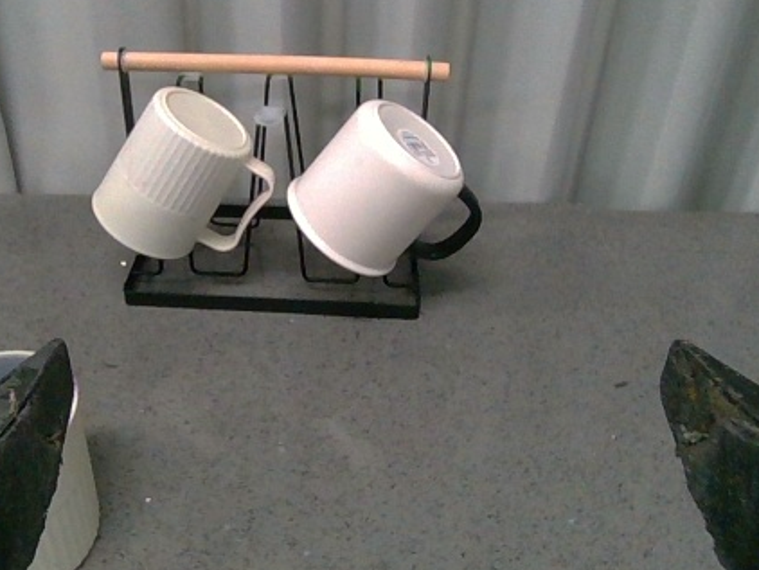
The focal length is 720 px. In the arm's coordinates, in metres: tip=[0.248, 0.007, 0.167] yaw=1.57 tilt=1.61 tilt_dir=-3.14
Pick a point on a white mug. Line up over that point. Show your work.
White mug: at (71, 516)
Spot straight below the gripper: below the picture
Gap right in the picture: about -0.124 m
Gap up in the picture: about 0.155 m
Picture right, in the arm's axes = (cos(yaw), sin(yaw)) = (cos(1.57), sin(1.57)) = (0.001, 1.000)
Picture up, in the arm's axes = (-sin(yaw), cos(yaw)) = (-1.000, 0.001)
Move = gap right * picture right + gap up * picture up = -0.124 * (0.001, 1.000) + 0.155 * (-1.000, 0.001) = (-0.155, -0.124) m
New position = tip + move = (0.248, 0.007) + (-0.155, -0.124) = (0.093, -0.117) m
Length of the move = sqrt((-0.155)^2 + (-0.124)^2) = 0.198 m
Lined up before the move (within 0.02 m)? 0.198 >= 0.02, so no
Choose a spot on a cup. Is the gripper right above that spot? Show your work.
Cup: at (182, 153)
Spot straight below the gripper: below the picture
Gap right in the picture: about -0.085 m
Gap up in the picture: about 0.341 m
Picture right, in the arm's axes = (cos(yaw), sin(yaw)) = (cos(1.57), sin(1.57)) = (0.001, 1.000)
Picture up, in the arm's axes = (-sin(yaw), cos(yaw)) = (-1.000, 0.001)
Move = gap right * picture right + gap up * picture up = -0.085 * (0.001, 1.000) + 0.341 * (-1.000, 0.001) = (-0.341, -0.085) m
New position = tip + move = (0.248, 0.007) + (-0.341, -0.085) = (-0.093, -0.078) m
Length of the move = sqrt((-0.341)^2 + (-0.085)^2) = 0.351 m
Lined up (within 0.02 m)? 0.351 >= 0.02, so no
